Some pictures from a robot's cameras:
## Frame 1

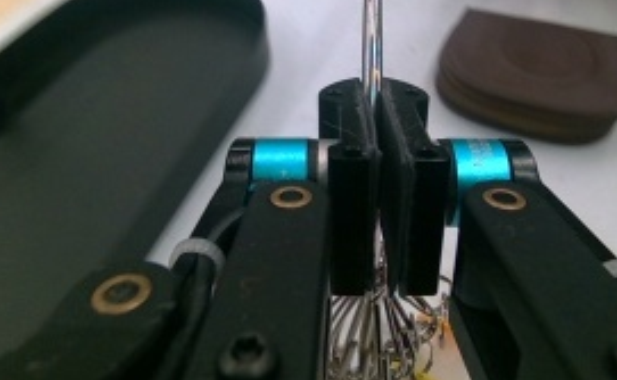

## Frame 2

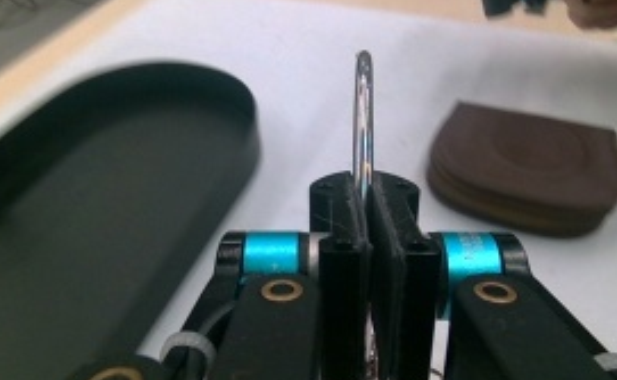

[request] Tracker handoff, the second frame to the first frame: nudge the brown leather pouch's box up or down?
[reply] Up.
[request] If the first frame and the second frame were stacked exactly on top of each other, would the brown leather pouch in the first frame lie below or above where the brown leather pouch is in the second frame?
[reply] Above.
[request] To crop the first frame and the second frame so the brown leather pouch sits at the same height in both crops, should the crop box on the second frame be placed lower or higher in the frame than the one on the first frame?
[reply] Lower.
